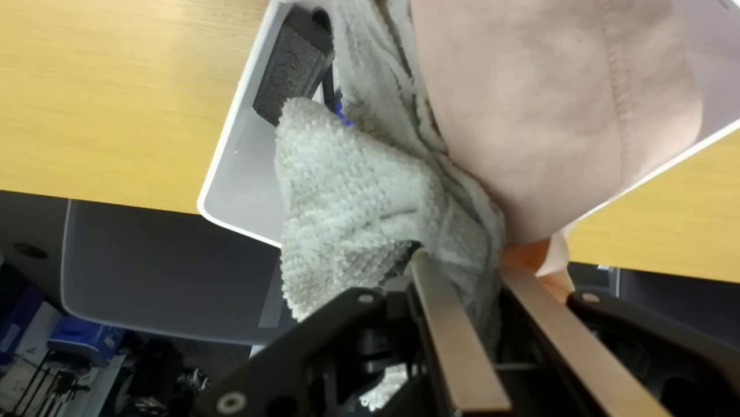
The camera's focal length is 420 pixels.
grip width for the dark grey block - 5.3 cm
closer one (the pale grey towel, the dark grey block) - the pale grey towel
